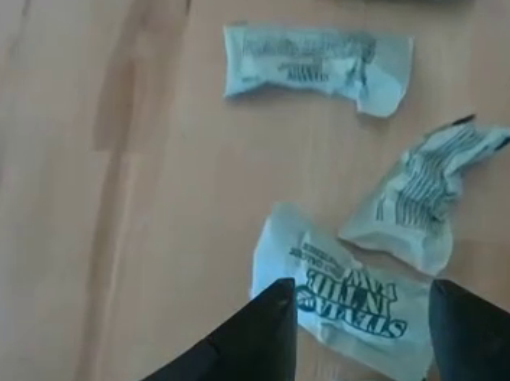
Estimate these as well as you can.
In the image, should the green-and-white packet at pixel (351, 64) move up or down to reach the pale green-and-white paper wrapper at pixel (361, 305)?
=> Down.
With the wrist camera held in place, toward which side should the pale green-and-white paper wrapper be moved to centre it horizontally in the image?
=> Left.
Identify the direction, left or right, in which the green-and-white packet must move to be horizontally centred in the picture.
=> Left.
